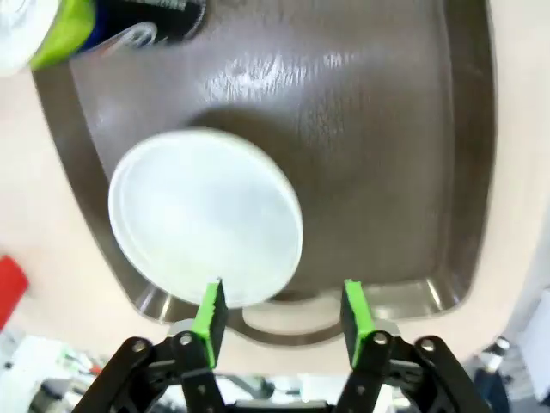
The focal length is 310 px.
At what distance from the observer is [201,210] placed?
8.03 inches

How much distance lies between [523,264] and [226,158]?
0.848 ft

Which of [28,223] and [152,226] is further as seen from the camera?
[28,223]

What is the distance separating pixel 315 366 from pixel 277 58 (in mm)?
297

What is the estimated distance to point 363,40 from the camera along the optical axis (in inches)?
5.86

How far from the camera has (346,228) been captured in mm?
214

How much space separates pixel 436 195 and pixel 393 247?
0.050 m

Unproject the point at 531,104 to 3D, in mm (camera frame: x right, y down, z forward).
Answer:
(166, -71, 147)

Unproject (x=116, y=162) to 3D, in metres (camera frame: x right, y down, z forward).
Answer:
(-0.123, -0.039, 0.212)

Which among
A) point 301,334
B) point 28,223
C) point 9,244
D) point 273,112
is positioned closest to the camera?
point 273,112

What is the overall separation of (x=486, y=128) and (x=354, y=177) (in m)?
0.088

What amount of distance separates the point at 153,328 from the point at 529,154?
39.1 cm

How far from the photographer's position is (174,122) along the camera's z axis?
189 mm

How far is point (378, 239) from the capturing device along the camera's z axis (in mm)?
215

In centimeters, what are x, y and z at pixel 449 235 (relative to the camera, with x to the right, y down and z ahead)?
(12.3, 1.6, 20.3)

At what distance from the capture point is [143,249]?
190mm

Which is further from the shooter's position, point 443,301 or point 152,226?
point 443,301

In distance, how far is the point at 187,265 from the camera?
0.205 m

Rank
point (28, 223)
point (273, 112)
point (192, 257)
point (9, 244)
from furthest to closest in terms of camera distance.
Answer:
point (9, 244), point (28, 223), point (192, 257), point (273, 112)

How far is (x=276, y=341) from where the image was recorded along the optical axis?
0.786 feet

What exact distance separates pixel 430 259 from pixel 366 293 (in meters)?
0.058

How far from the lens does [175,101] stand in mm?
182

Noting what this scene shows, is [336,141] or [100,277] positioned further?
[100,277]
